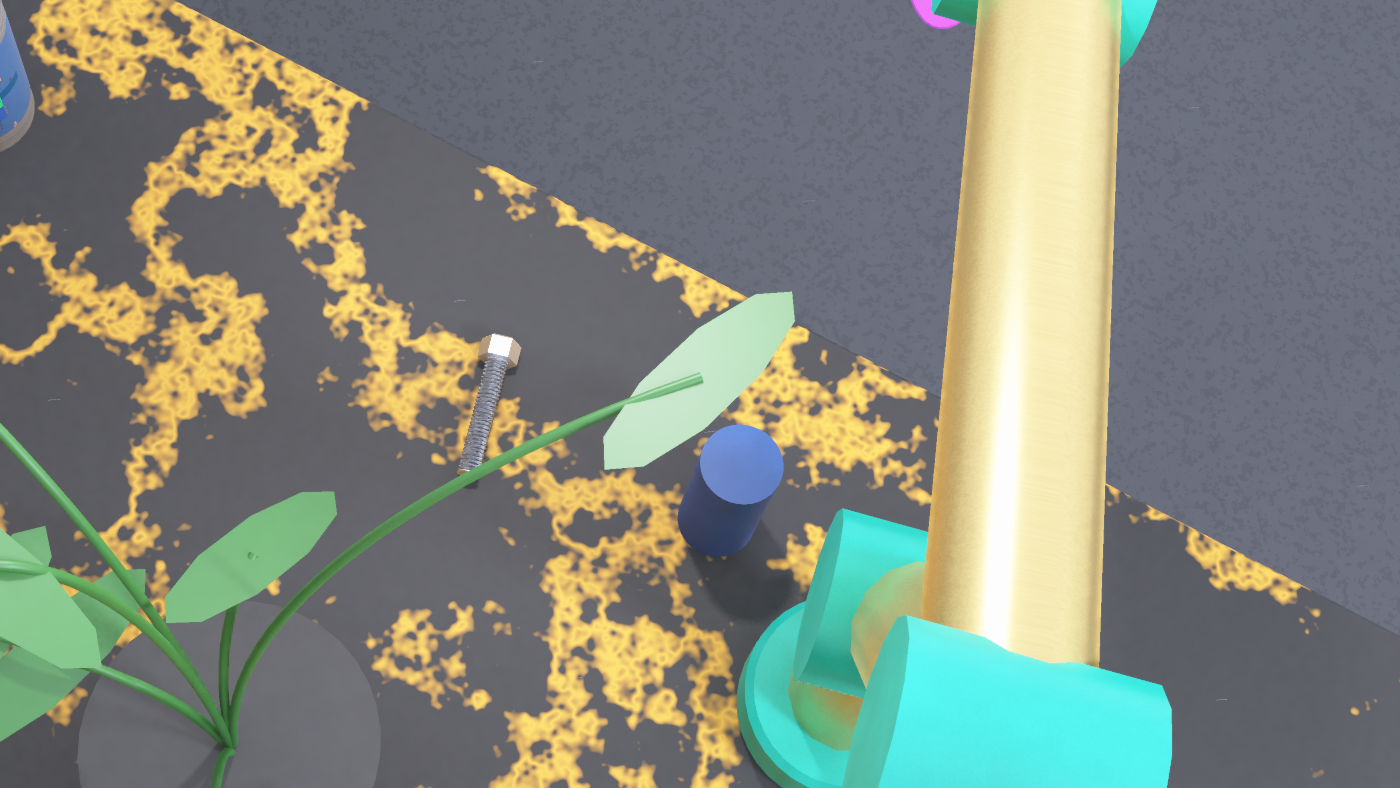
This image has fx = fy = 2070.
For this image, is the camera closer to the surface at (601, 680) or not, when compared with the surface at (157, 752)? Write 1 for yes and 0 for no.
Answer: 0
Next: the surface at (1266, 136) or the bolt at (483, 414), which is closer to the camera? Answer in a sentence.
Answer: Comparing how far the surface at (1266, 136) and the bolt at (483, 414) are from the camera, the nearer is the bolt at (483, 414).
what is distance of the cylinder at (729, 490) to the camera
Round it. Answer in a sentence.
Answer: Looking through the camera, the cylinder at (729, 490) is about 101 centimeters away.
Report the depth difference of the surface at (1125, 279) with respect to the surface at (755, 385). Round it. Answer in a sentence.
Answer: Along the depth axis, the surface at (1125, 279) lies beyond the surface at (755, 385) by 99 centimeters.
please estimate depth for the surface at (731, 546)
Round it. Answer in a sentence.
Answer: The distance from the camera to the surface at (731, 546) is 108 centimeters.
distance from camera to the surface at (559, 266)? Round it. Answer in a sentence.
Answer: The range from the camera to the surface at (559, 266) is 114 centimeters.
